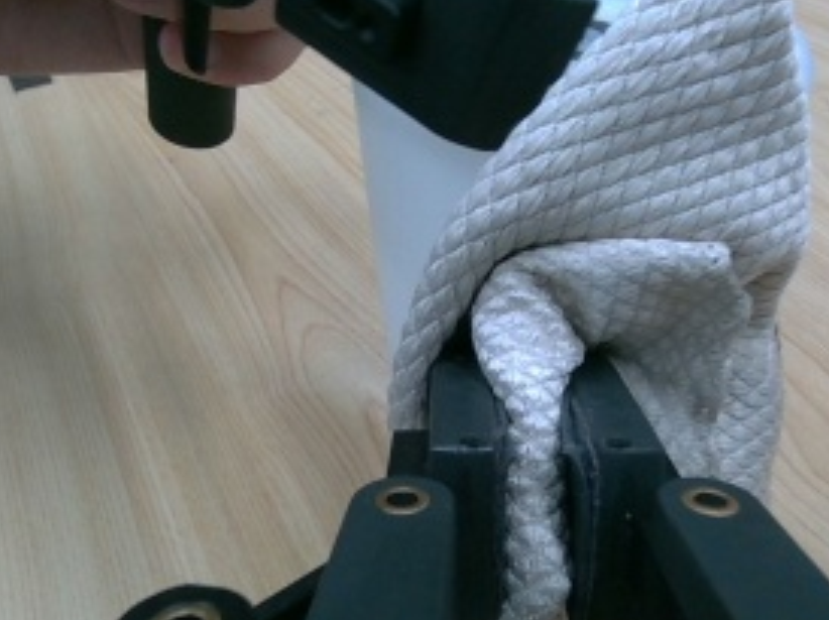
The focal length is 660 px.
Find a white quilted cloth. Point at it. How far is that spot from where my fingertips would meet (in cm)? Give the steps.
Where the fingertips would meet: pixel (510, 391), depth ~ 11.2 cm
White quilted cloth: pixel (627, 234), depth ~ 8.5 cm
Forward = object depth - fingertip depth = 8.5 - 11.2 = -2.7 cm
Right of the fingertips ~ 1.3 cm
Down from the fingertips ~ -2.2 cm
Total distance = sqrt(forward**2 + right**2 + down**2) = sqrt((-2.7)**2 + 1.3**2 + (-2.2)**2) = 3.7 cm
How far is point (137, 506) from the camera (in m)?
0.192
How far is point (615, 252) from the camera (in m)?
0.084
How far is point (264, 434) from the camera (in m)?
0.208
